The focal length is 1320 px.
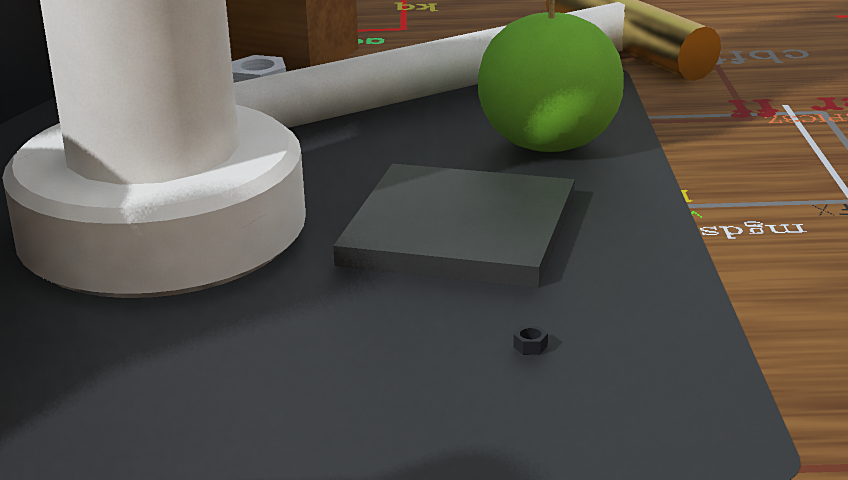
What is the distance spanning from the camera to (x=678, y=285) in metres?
0.459

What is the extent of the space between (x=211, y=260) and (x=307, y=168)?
0.109 metres

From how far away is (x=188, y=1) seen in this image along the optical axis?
443 mm

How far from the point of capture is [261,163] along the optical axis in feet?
1.560

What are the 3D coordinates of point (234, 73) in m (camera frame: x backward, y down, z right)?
(-0.627, -0.079, -0.090)

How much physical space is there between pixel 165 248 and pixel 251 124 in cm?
8.0

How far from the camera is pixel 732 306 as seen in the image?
1.460ft

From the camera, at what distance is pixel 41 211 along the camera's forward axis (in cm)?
45.2

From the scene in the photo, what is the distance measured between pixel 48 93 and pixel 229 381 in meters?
0.281

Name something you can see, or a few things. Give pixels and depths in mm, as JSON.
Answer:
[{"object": "nut", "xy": [530, 340], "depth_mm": 419}]

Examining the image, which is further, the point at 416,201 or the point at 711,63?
the point at 711,63

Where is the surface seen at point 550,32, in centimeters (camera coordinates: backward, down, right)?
(-53.7, -8.5, 5.2)

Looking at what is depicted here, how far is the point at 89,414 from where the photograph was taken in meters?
0.398

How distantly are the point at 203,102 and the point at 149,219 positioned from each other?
0.154 ft

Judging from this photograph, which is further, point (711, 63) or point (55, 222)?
point (711, 63)

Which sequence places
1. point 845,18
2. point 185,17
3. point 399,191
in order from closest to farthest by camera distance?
1. point 185,17
2. point 399,191
3. point 845,18

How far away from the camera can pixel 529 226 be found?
0.485 m

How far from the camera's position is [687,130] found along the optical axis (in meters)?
0.584
